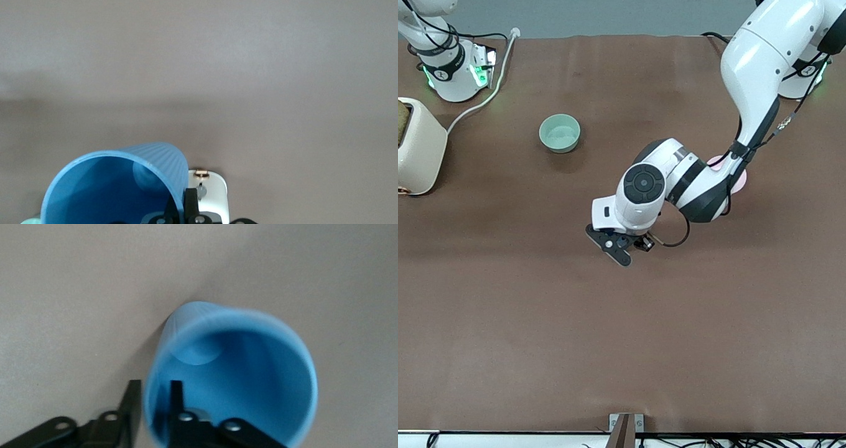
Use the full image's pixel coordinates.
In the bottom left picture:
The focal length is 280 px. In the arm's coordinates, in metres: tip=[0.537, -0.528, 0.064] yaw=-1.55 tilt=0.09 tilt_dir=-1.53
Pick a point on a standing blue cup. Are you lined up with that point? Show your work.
Standing blue cup: pixel (240, 378)
Where the gripper would land: (154, 407)
Offset right in the image ≈ 0.062 m
Offset up in the image ≈ 0.005 m
Image right, in the arm's axes = (cos(yaw), sin(yaw)) = (cos(-1.55), sin(-1.55)) = (0.021, -1.000)
Image up, in the arm's axes = (-sin(yaw), cos(yaw)) = (1.000, 0.021)
Move = offset right · image right + offset up · image up = 0.062 · (0.021, -1.000) + 0.005 · (1.000, 0.021) = (0.006, -0.062) m
New position = tip + move = (0.537, -0.528) + (0.006, -0.062) = (0.543, -0.590) m
Distance to move = √(0.006² + (-0.062)²) = 0.062 m
Lined up (within 0.02 m)? 0.062 ≥ 0.02, so no
